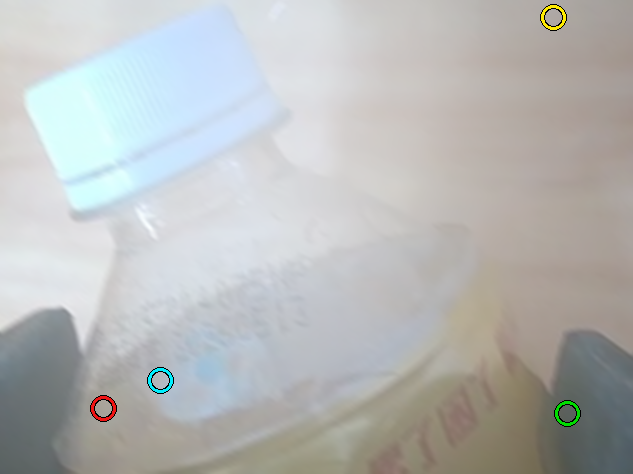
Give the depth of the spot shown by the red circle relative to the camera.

12.9 cm

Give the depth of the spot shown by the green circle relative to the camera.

13.4 cm

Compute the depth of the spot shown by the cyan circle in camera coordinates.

12.6 cm

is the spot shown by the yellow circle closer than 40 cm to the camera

yes

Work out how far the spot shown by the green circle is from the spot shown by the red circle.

6.0 cm

